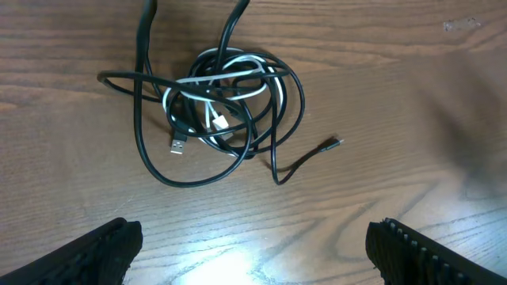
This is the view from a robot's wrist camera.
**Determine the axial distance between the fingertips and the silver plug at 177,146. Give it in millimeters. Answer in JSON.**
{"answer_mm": 160}

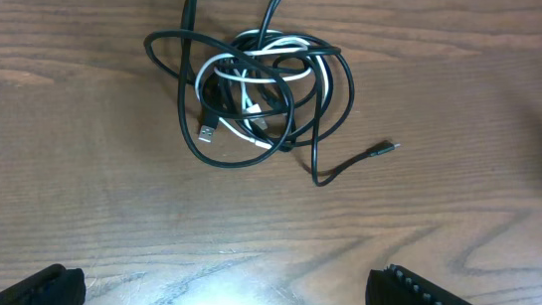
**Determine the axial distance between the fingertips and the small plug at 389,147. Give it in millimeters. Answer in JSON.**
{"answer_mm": 230}

